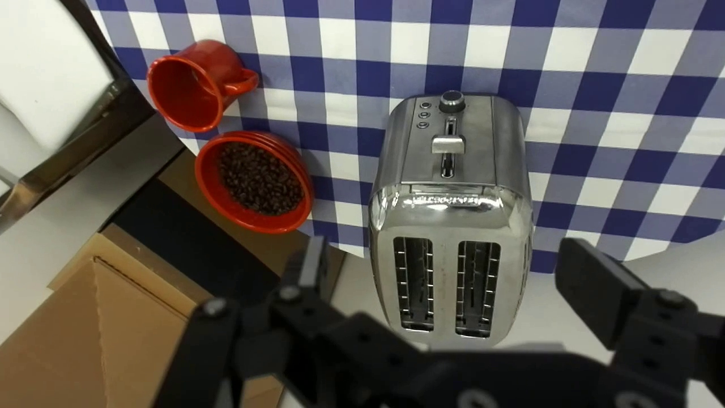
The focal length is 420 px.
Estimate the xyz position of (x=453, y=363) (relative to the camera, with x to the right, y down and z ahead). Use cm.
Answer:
(1.8, 3.2, 8.5)

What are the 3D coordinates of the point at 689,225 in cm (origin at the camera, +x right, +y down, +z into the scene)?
(40.8, 2.5, 52.0)

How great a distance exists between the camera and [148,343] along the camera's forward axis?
854mm

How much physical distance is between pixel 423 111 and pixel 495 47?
0.100 m

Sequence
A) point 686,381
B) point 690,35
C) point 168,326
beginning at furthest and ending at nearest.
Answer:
point 168,326, point 690,35, point 686,381

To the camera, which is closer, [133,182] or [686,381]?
[686,381]

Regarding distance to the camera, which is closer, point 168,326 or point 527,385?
point 527,385

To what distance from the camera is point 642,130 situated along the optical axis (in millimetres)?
459

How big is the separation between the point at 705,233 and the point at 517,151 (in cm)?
32.3

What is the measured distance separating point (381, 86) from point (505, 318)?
0.292 metres

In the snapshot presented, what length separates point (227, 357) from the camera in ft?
0.295

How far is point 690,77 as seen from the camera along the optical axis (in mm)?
416

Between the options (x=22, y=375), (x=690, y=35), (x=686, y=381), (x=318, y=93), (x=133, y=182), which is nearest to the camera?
(x=686, y=381)

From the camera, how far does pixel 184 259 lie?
0.875 metres

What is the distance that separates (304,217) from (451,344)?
0.816 ft

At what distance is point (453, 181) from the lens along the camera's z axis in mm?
361

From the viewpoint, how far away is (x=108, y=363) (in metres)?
0.800

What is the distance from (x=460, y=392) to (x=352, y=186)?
0.527 m

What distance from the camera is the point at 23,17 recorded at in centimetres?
74.1

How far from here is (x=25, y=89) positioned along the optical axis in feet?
2.828

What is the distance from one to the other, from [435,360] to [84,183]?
1273 mm

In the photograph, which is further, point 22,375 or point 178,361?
point 22,375

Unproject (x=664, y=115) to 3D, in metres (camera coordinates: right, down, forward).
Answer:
(0.321, -0.096, 0.444)
